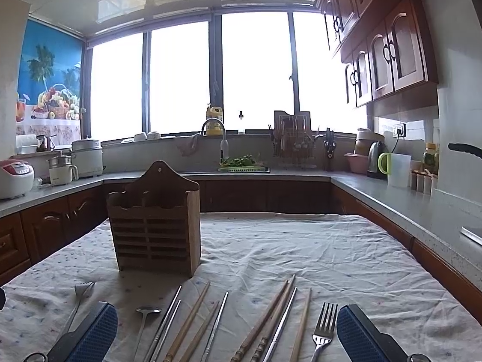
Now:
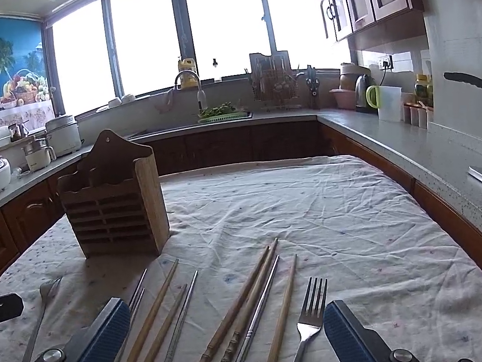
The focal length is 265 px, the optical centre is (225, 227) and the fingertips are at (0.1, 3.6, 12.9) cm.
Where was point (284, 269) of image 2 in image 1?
[301, 298]
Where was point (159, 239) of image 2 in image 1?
[193, 263]
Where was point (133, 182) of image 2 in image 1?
[183, 209]
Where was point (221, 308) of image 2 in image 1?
[249, 321]
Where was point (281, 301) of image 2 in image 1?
[300, 320]
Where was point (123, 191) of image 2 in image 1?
[171, 216]
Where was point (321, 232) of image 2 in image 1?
[331, 274]
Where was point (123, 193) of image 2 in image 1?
[171, 217]
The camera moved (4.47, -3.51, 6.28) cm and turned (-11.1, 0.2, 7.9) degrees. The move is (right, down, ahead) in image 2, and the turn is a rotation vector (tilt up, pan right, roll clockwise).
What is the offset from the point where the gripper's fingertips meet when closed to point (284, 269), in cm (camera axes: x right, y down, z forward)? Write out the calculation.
Match in image 1: (301, 298)
Lens distortion: too large to triangulate
Depth ≈ 30.3 cm
Right of the camera ≈ 7.0 cm
Down from the camera ≈ 4.9 cm
Offset = (right, down, depth) - fingertips = (7.0, 4.9, 30.3) - (0.1, 3.6, 12.9) = (6.9, 1.3, 17.4) cm
Between the fingers? no
